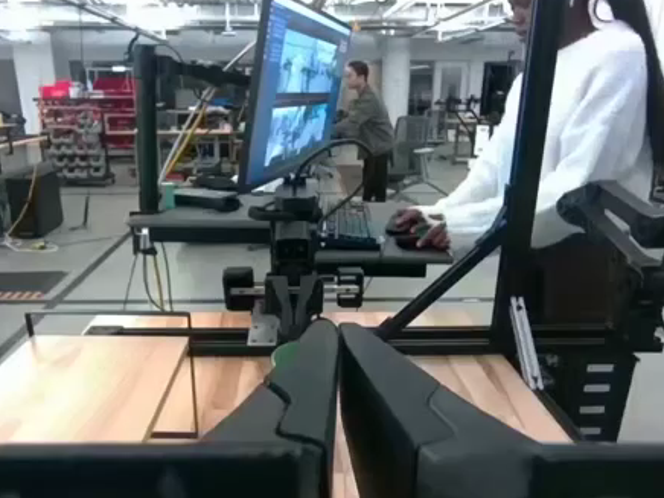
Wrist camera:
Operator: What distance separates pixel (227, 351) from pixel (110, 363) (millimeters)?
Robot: 170 mm.
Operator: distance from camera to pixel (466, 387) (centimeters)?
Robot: 72.7 cm.
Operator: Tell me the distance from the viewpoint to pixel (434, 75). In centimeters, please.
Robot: 423.5 cm.
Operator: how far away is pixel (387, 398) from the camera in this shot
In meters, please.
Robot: 0.071 m.
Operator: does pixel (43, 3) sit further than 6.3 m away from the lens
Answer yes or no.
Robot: No.
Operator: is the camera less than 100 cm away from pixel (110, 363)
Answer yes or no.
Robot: Yes.
